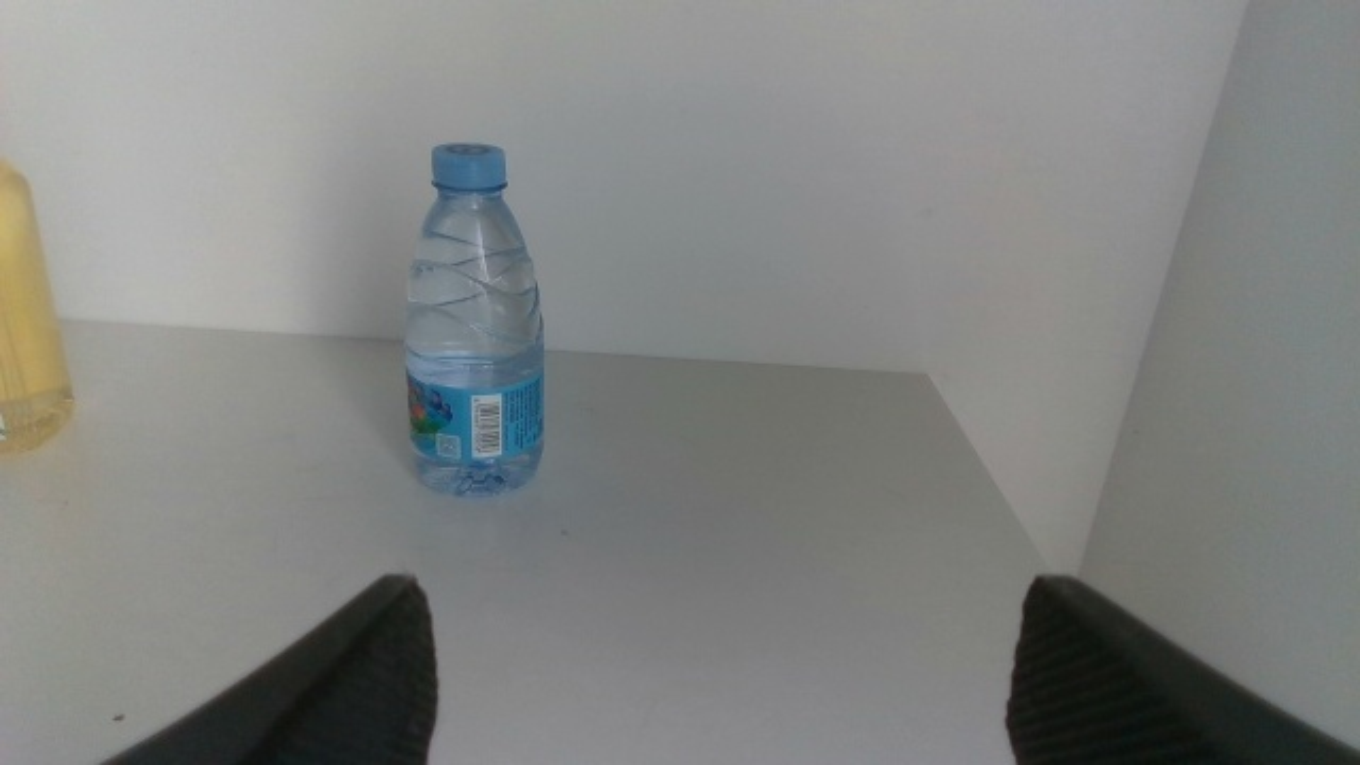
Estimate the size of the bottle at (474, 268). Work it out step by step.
Physical size ≈ 17.1 cm
Endpoints: (474, 145), (474, 494)
Size in the image = 494 − 145 = 349 px
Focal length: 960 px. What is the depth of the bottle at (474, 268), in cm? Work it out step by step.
Distance from the camera = focal length × physical size / size in the image = 960 × 17.1 / 349 = 47.0 cm
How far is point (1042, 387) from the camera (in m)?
0.689
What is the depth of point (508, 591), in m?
0.421
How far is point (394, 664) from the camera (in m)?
0.102
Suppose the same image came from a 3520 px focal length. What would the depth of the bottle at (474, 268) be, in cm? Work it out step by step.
Distance from the camera = focal length × physical size / size in the image = 3520 × 17.1 / 349 = 172.5 cm
